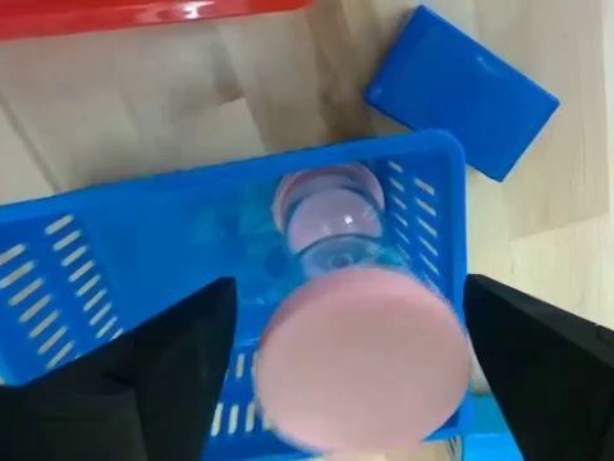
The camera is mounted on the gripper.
Straight-line distance, pixel (1, 375) to the blue tray at (106, 231) in cm?

6.4

Depth to pixel (73, 300), please. [cm]

16.4

Is the pink round cap at (361, 365) farther from the camera than the blue tray at (106, 231)? (yes/no)

No.

Less than 7.6 cm between the lens and pixel (156, 149)? (yes/no)

No.

